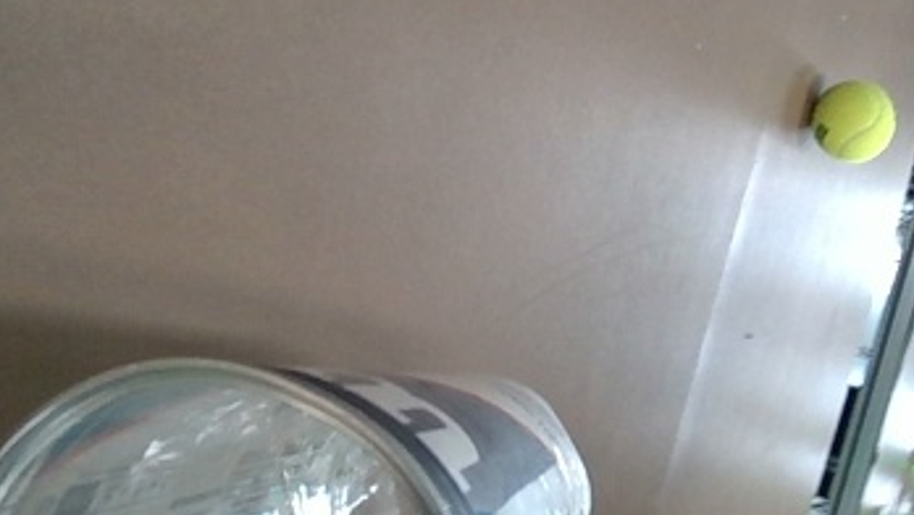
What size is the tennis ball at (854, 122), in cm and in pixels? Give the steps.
Real span ≈ 6.6 cm
Endpoints: (812, 122), (894, 122)
Span in pixels = 894 - 812 = 82 px
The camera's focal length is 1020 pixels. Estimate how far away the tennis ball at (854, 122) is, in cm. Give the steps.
Distance = focal length * real span / span in pixels = 1020 * 6.6 / 82 = 82.1 cm
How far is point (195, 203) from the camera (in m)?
0.273
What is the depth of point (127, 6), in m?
0.237
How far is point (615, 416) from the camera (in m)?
0.622
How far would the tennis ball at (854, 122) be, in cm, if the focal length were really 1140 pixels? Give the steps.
Distance = focal length * real span / span in pixels = 1140 * 6.6 / 82 = 91.8 cm
